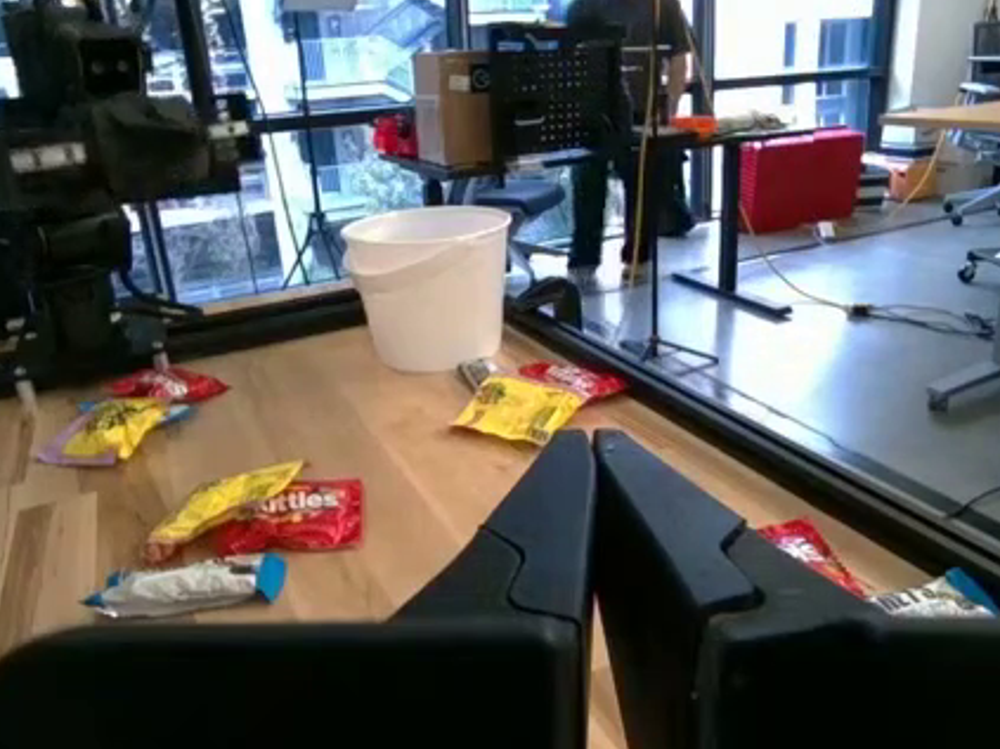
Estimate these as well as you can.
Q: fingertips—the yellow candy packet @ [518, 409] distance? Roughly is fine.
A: 0.43 m
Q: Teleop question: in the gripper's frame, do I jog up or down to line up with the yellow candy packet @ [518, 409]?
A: down
